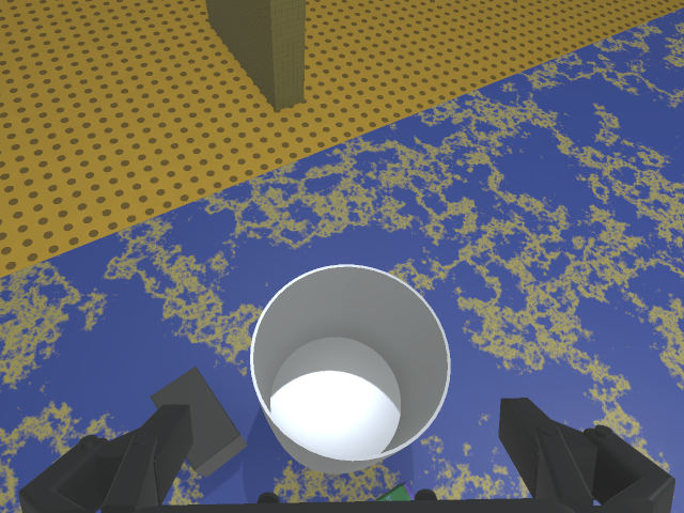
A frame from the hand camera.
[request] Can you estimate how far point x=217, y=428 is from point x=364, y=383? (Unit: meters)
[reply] 0.12 m.
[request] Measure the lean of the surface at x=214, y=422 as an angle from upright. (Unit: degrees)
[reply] 90 degrees.
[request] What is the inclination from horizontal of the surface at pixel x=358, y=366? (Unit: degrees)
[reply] 0 degrees.
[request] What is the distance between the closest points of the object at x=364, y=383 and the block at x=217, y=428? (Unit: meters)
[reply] 0.02 m.
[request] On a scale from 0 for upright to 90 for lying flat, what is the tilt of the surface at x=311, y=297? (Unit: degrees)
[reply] 1 degree.
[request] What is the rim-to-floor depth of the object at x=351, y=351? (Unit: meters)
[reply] 0.12 m.
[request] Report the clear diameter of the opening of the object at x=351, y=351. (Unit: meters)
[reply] 0.11 m.
